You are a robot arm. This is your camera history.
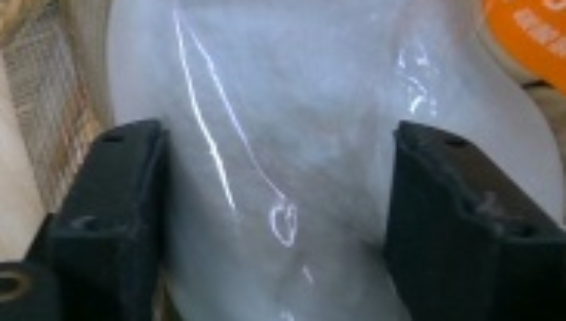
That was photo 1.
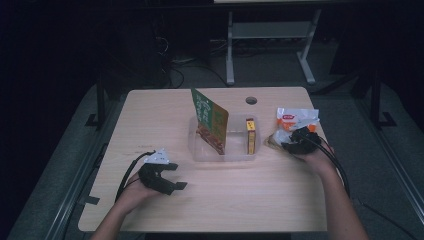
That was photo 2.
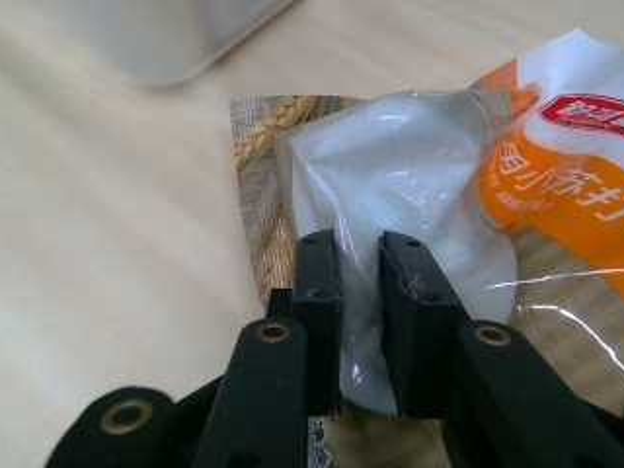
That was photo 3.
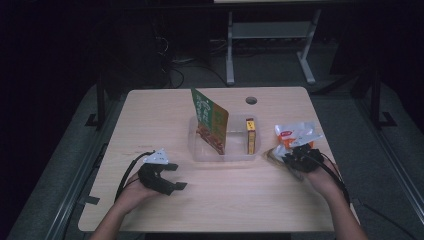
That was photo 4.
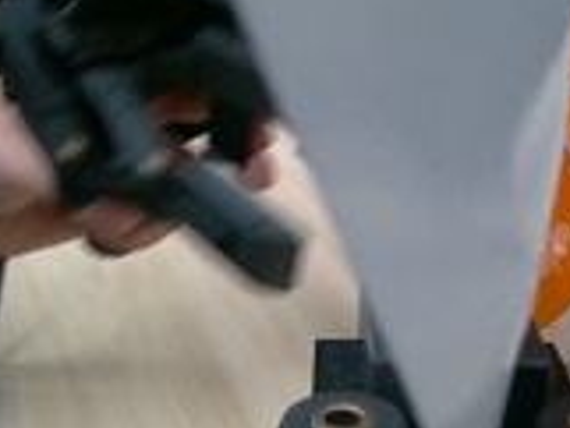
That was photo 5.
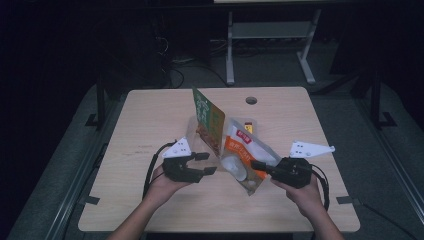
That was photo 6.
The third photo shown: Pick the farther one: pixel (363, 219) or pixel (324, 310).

pixel (363, 219)

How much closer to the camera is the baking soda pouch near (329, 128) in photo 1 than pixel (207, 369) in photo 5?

26.8 cm

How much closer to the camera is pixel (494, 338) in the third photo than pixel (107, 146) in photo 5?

15.6 cm

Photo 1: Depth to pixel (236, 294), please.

around 8.6 cm

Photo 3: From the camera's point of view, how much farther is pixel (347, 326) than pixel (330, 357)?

around 2.2 cm

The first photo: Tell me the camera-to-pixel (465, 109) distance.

around 10.3 cm

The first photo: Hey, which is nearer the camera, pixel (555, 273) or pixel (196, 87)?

pixel (555, 273)

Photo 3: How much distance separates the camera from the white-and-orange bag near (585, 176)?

around 13.3 cm

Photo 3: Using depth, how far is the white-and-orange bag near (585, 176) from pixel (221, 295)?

around 12.2 cm

